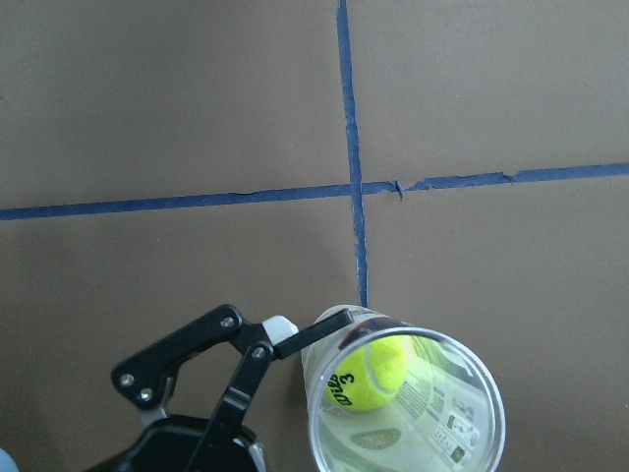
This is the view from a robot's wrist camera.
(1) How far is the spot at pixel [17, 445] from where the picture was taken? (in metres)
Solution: 0.40
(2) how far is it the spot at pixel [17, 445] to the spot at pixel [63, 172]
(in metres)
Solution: 0.25
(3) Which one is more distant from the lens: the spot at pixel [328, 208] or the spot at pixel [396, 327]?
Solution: spot at pixel [328, 208]
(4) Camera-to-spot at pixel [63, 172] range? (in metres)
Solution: 0.41
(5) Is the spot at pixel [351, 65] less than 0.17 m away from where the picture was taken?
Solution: no
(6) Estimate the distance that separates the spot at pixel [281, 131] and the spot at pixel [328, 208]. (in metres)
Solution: 0.08
